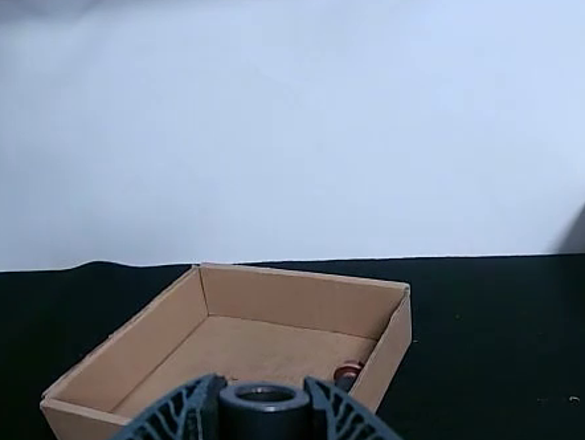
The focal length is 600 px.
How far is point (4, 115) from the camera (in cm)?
50.3
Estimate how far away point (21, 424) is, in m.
0.371
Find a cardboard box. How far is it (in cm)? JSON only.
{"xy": [158, 342], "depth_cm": 39.6}
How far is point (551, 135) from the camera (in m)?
0.416
